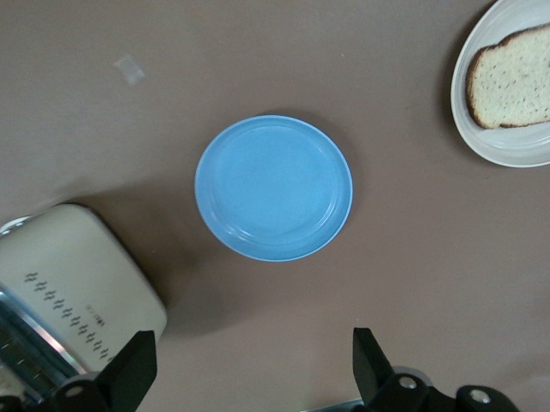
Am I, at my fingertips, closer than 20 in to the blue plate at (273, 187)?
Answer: yes
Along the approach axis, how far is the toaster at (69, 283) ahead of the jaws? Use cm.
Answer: 21.1 cm
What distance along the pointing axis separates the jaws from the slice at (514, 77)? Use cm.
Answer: 20.9 cm
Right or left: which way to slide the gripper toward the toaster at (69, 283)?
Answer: left
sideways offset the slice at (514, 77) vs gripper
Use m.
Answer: 0.265 m right
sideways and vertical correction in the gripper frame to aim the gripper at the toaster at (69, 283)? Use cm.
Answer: 22.9 cm left; 4.2 cm down
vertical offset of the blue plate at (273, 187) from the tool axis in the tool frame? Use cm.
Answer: 6.7 cm up
